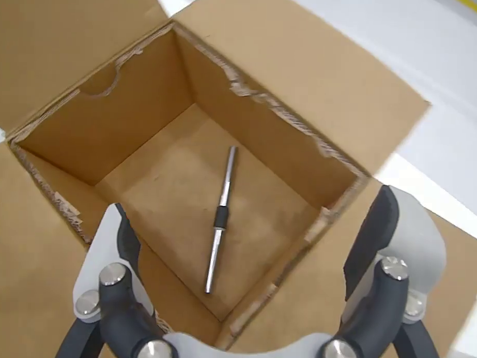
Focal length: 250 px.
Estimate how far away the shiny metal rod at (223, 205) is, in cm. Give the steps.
Physical size ≈ 21.4 cm
Opposite edges: (205, 292), (236, 147)
Size in the image = sqrt((236 - 205)^2 + (292 - 147)^2) = 148 px
Distance from the camera = focal length * physical size / size in the image = 250 * 21.4 / 148 = 36.1 cm
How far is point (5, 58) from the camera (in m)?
0.23
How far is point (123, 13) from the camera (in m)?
0.28
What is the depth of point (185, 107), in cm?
42.7
